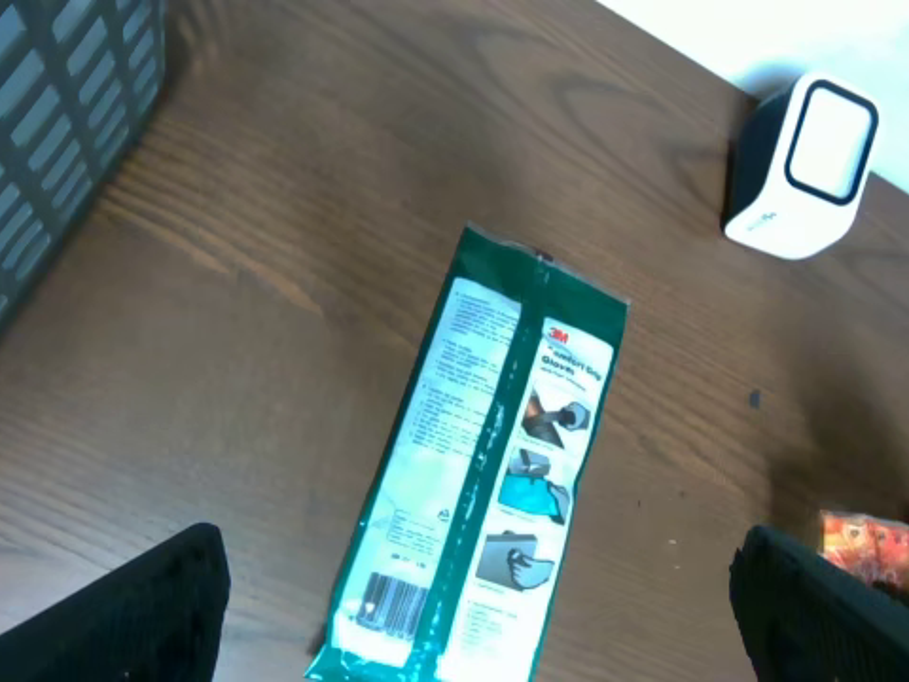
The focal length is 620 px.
- How far up or down in the gripper frame must the TCP shift to be aligned with the packet near 444,593?
A) 0.228 m up
B) 0.228 m down
- B
- Quick one: depth of the packet near 444,593?
A) 0.238 m
B) 0.152 m
C) 0.097 m
D) 0.371 m
- D
- How much do the fingers need to go left or right to get in line with the grey slatted basket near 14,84?
A) 0.158 m right
B) 0.158 m left
- B
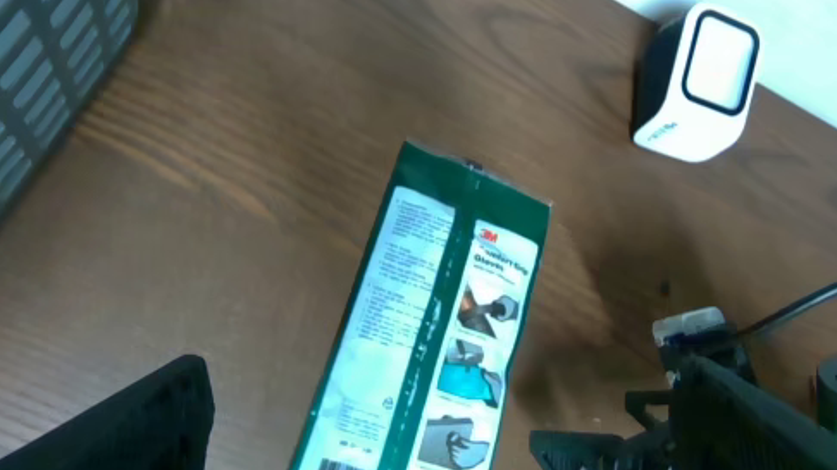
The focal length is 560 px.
- How far up or down in the gripper frame must the TCP shift to be aligned with the packet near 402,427?
A) 0.240 m down
B) 0.240 m up
- A
- Quick one: depth of the packet?
A) 0.734 m
B) 0.379 m
- B
- How much do the fingers need to go left or right to get in line with the packet?
A) 0.024 m right
B) 0.024 m left
- B
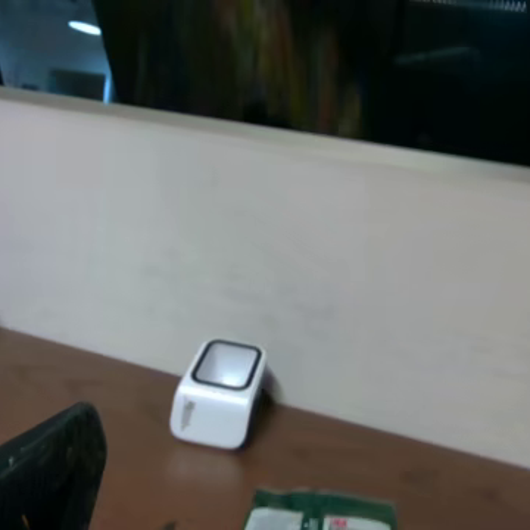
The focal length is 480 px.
- How far up or down in the gripper frame must the TCP shift to be aligned with the green packet?
A) 0.330 m down
B) 0.330 m up
- A
- Quick one: depth of the green packet?
A) 0.459 m
B) 0.279 m
- A
- How much do the fingers need to go left or right to get in line with the green packet?
A) 0.021 m left
B) 0.021 m right
- A
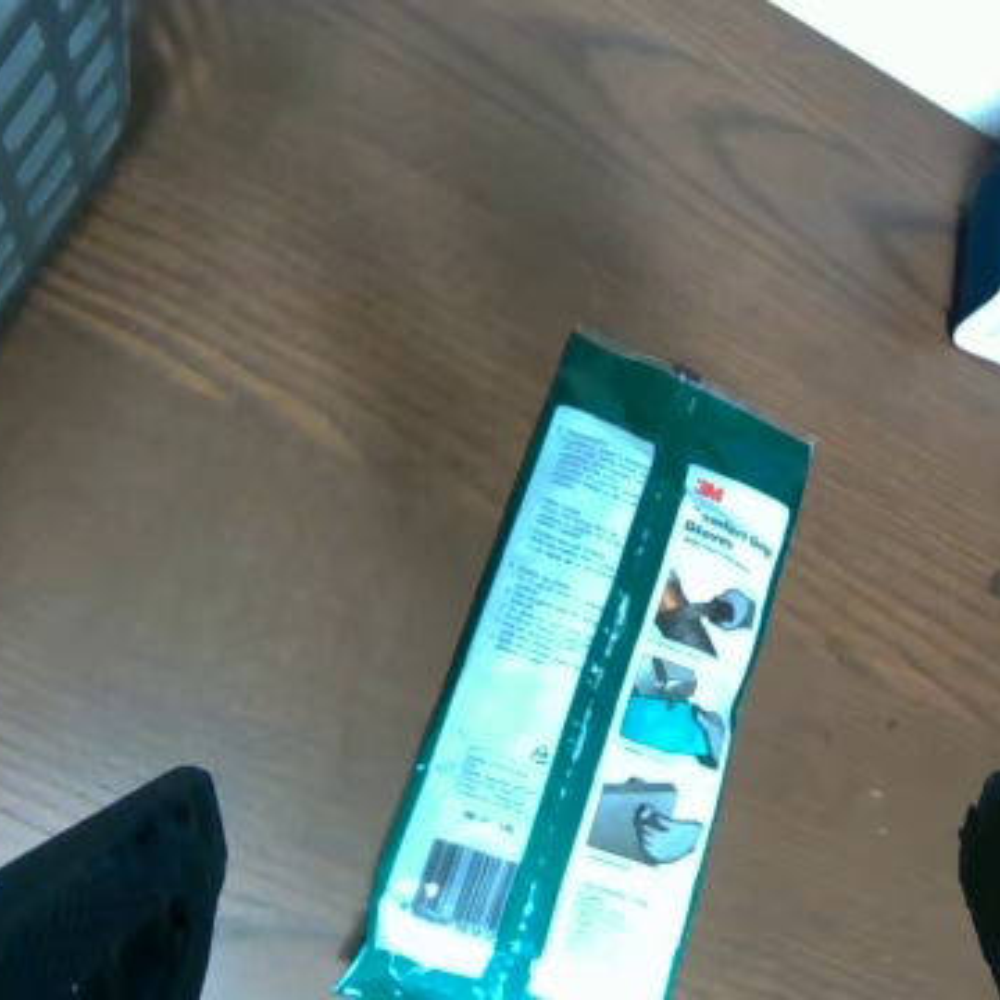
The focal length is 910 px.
- How far up or down in the gripper frame must the TCP shift to be aligned with the packet near 540,873?
A) 0.228 m up
B) 0.228 m down
- B
- Quick one: depth of the packet near 540,873?
A) 0.599 m
B) 0.370 m
- B
- How much do the fingers need to go left or right to get in line with the packet near 540,873 (m)?
- 0.019 m left.
